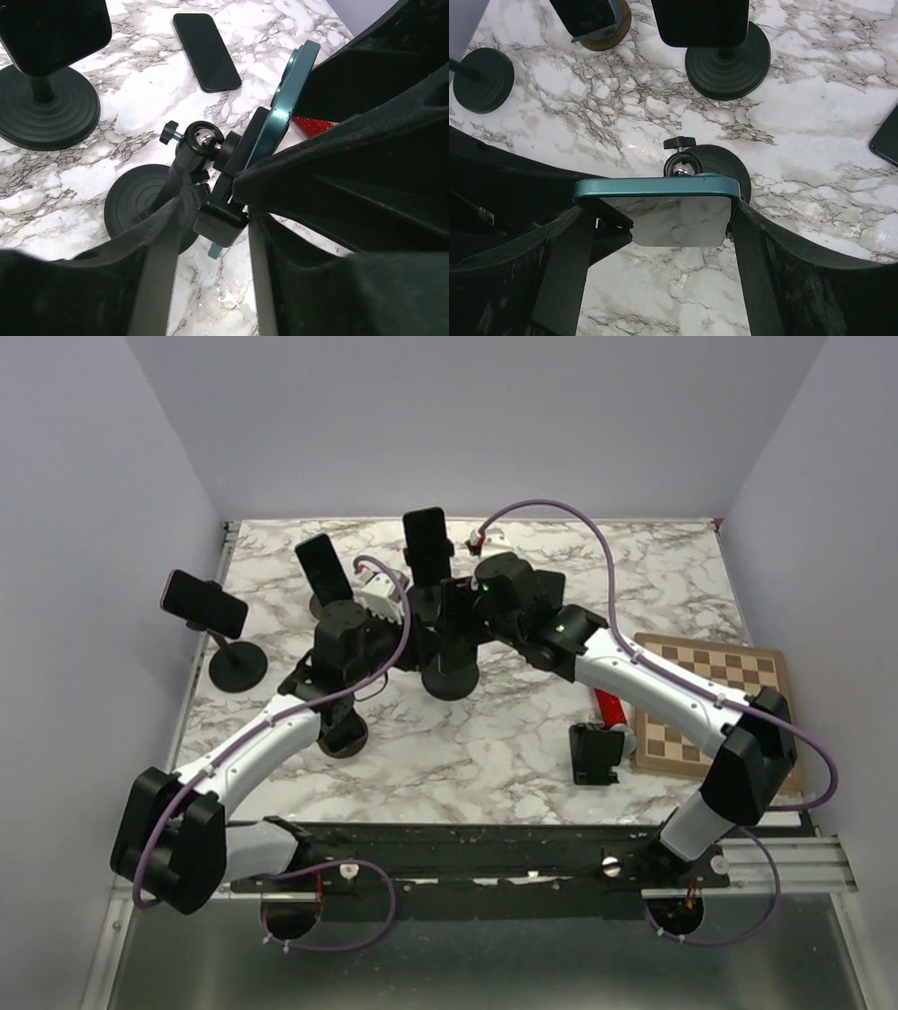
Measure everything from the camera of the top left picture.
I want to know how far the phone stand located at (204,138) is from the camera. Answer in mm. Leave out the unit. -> 173
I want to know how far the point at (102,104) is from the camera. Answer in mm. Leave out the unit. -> 344
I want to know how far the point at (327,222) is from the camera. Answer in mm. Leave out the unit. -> 105
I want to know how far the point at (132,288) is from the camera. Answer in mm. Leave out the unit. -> 67
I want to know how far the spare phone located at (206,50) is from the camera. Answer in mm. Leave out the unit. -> 438
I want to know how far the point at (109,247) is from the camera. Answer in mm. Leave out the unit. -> 84
